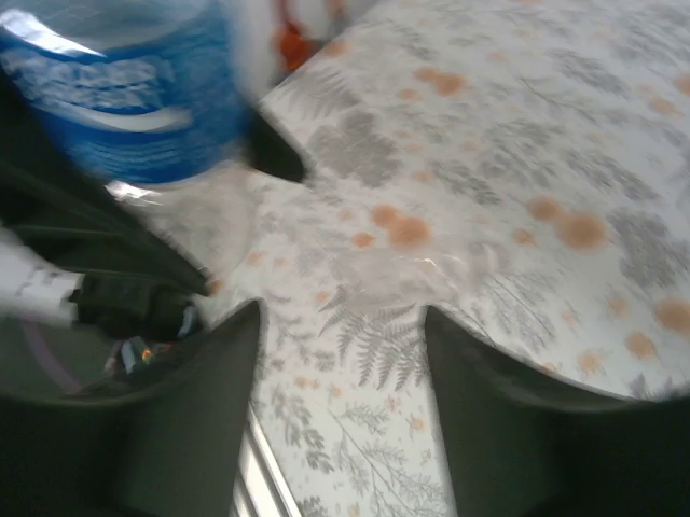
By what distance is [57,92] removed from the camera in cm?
11.1

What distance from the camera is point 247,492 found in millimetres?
425

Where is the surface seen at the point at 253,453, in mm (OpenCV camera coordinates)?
(-97, 205, 439)

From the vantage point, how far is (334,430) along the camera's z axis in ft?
1.372

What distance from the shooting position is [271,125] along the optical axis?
6.91 inches

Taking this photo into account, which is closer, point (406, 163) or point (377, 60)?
point (406, 163)

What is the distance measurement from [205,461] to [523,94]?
537mm

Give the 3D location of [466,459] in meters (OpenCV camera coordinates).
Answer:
(0.026, 0.044, 0.091)

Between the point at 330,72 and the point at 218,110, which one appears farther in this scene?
the point at 330,72

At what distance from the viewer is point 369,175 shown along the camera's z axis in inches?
21.15

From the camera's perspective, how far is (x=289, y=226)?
1.803 feet

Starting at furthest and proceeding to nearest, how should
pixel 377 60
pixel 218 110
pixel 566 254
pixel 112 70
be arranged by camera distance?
1. pixel 377 60
2. pixel 566 254
3. pixel 218 110
4. pixel 112 70

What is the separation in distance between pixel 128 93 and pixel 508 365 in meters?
0.116

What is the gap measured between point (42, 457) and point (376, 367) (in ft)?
1.316

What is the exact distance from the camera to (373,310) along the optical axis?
1.498 ft

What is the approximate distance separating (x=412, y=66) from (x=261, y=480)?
55.0 centimetres

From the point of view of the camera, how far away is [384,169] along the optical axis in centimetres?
53.2

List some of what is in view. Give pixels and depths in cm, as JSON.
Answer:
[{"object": "bottle", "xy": [119, 97], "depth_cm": 11.2}]
